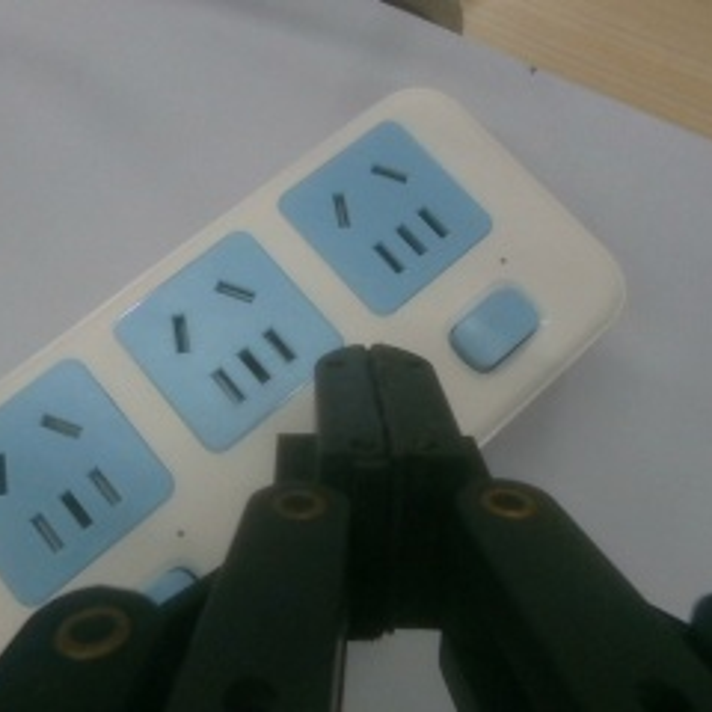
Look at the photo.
Give me the width of the small blue switch button @ (493, 330), please. -> Around 1.1 centimetres.
real length of the small blue switch button @ (493, 330)? -> Around 1.9 centimetres.
How much distance lies between the small blue switch button @ (493, 330) and the power strip @ (404, 244), point to point? -> Around 2.5 centimetres.
